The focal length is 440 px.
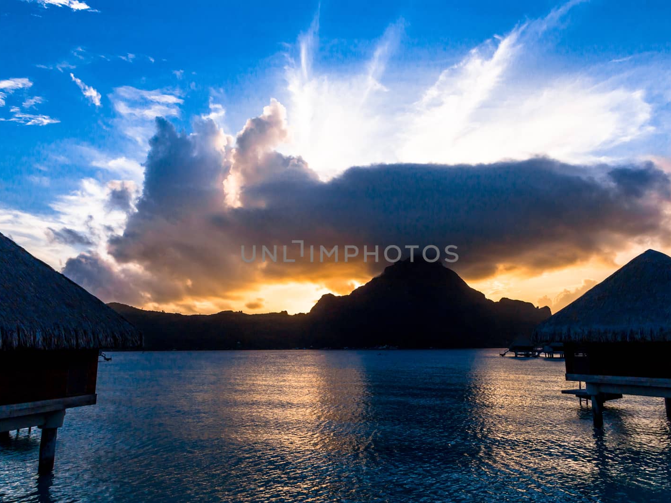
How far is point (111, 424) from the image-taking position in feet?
84.9

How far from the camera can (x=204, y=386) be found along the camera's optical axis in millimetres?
51840

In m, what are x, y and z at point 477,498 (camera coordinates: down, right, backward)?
(7.06, 4.07, -12.52)

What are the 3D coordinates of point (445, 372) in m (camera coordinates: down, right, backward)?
(19.95, 18.21, -72.37)

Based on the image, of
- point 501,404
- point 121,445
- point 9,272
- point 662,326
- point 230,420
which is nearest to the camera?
point 9,272

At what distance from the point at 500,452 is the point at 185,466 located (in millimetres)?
12204

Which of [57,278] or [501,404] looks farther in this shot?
[501,404]

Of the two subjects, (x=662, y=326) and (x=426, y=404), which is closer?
(x=662, y=326)

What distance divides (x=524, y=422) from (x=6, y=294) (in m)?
24.3

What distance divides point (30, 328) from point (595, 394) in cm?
2170

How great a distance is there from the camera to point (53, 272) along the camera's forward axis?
15540 millimetres

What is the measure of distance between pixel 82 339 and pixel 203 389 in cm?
3760

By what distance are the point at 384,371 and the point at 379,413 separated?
4819 centimetres

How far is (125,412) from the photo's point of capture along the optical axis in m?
31.0

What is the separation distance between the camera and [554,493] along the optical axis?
1254 centimetres

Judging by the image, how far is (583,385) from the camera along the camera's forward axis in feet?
135

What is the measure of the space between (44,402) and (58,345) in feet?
6.11

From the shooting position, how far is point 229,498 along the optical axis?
42.8 feet

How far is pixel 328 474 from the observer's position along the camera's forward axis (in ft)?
50.2

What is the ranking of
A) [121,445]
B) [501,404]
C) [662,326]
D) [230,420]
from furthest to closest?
[501,404] > [230,420] > [121,445] > [662,326]

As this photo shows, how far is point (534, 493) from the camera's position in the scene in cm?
1260

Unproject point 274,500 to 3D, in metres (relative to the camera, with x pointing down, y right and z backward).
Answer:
(7.21, -1.75, -12.83)

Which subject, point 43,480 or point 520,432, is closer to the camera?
point 43,480
